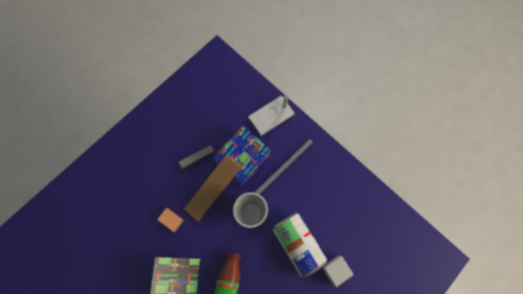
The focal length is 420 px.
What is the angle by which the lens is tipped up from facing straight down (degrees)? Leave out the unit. 14
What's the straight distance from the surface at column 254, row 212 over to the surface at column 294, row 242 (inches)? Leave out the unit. 4.9
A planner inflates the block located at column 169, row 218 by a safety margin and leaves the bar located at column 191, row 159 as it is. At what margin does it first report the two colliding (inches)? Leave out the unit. 3.7
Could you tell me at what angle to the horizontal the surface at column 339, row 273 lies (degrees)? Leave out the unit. 0
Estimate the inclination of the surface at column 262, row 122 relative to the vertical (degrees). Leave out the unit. 90
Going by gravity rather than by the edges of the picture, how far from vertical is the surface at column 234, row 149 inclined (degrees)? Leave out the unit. 90
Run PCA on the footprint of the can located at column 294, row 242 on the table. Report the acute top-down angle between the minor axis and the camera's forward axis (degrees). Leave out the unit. 58
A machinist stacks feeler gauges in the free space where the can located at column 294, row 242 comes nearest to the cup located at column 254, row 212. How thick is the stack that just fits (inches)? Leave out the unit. 1.2
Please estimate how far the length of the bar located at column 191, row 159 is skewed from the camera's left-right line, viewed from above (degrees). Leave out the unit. 29
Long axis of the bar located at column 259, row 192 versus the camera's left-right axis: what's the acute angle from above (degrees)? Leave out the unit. 44
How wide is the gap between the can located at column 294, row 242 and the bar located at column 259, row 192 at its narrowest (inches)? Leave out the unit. 3.2
